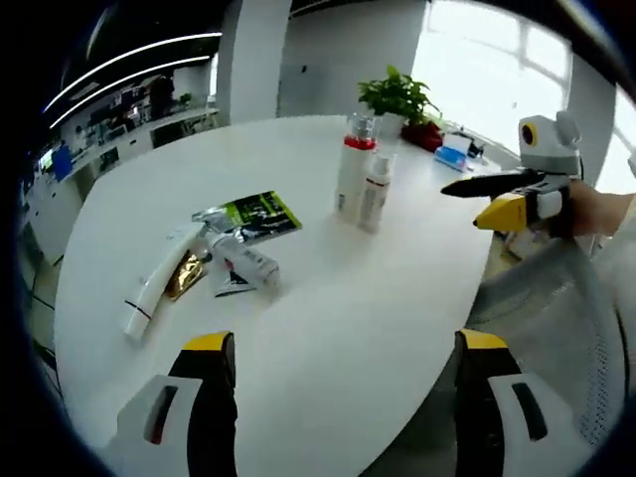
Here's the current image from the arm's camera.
open gripper how much for the tall white bottle located at column 359, row 146? Give it in m. Return JSON.
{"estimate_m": 0.038}

I want to know how far the shorter white bottle located at column 379, row 176 is from the camera. Give it in m. Return JSON.
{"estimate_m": 0.259}

